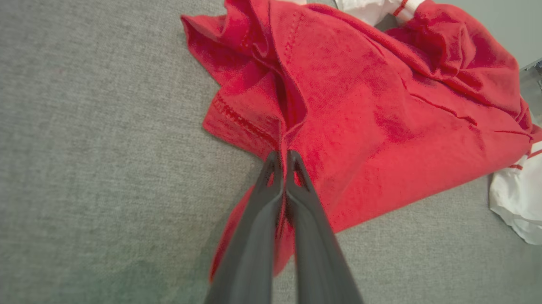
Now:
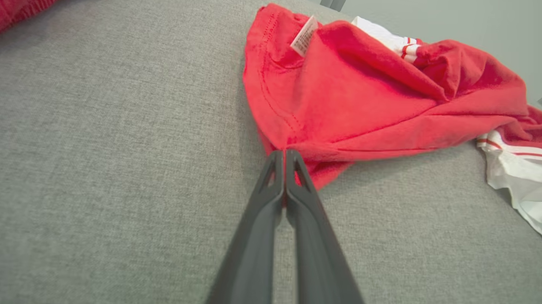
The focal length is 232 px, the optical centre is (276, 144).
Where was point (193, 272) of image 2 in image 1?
[89, 250]
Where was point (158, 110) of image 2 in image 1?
[49, 28]
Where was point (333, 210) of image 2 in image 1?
hidden
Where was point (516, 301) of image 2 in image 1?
[458, 273]
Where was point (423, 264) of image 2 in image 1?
[375, 237]
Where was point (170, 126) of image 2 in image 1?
[65, 52]
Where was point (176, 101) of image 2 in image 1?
[78, 18]
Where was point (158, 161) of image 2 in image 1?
[42, 101]
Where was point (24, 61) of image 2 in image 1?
out of view
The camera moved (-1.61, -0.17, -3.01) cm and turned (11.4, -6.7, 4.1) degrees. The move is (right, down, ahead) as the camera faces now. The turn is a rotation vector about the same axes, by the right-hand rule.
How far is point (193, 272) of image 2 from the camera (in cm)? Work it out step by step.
Match in image 1: (89, 250)
Lens distortion: too large to triangulate
Depth ~ 11.0 cm
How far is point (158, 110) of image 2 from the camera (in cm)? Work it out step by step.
Match in image 1: (49, 28)
Lens distortion: too large to triangulate
Depth ~ 14.6 cm
